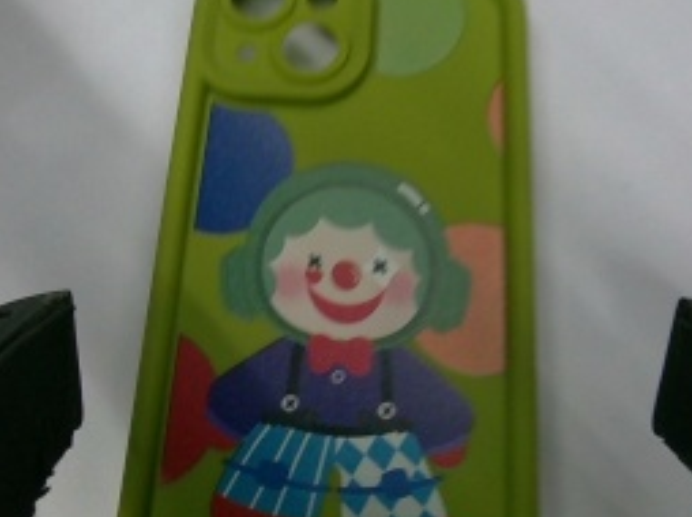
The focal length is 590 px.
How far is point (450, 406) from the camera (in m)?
0.110
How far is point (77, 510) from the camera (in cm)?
11.8
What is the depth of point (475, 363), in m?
0.112
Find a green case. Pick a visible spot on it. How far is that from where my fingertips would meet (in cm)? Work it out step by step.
Where the fingertips would meet: pixel (354, 312), depth: about 11.2 cm
Green case: pixel (331, 474), depth: about 10.8 cm
Forward = object depth - fingertip depth = 10.8 - 11.2 = -0.4 cm
Right of the fingertips: about -0.5 cm
Down from the fingertips: about 2.9 cm
Straight-line distance = sqrt(forward^2 + right^2 + down^2) = sqrt((-0.4)^2 + (-0.5)^2 + 2.9^2) = 3.0 cm
